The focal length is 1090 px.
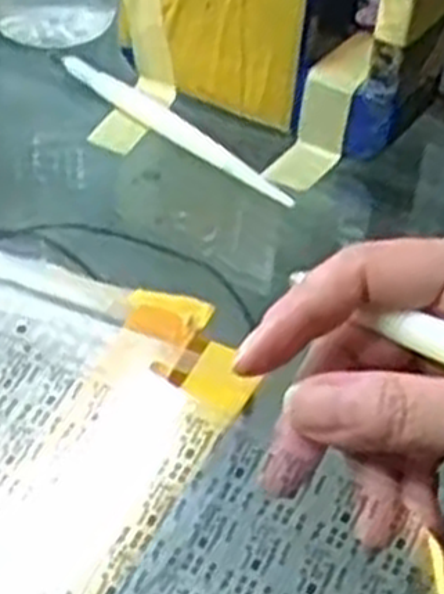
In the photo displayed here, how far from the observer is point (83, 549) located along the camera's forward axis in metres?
0.276

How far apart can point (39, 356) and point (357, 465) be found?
0.324 feet

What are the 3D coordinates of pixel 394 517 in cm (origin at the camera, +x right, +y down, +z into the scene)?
(4.4, 5.6, 27.9)

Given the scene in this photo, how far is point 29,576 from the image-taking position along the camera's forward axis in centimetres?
27.2

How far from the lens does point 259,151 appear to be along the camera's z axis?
46.8cm

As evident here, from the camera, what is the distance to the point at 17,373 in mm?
315

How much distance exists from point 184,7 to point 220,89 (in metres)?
0.037

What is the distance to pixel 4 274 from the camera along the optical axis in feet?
1.219

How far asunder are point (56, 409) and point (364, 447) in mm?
87

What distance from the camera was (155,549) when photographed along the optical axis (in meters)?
0.275

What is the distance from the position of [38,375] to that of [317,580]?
10.2cm

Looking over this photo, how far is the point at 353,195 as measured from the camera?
1.485ft

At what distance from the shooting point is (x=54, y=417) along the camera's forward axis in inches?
11.97

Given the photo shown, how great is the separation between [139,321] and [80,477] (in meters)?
0.078

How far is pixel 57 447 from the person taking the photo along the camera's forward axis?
11.72 inches

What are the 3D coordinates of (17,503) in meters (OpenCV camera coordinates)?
(-0.055, 0.055, 0.287)

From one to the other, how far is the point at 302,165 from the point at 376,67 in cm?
5.9

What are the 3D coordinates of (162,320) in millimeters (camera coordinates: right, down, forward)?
(-19, 8, 355)
